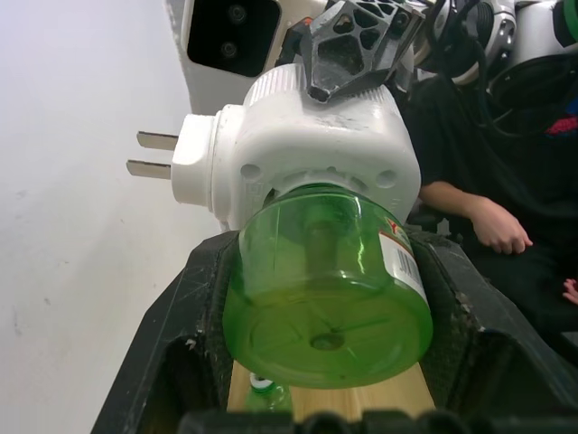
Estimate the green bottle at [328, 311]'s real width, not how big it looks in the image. 3.8cm
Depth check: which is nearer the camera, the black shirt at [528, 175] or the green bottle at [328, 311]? the green bottle
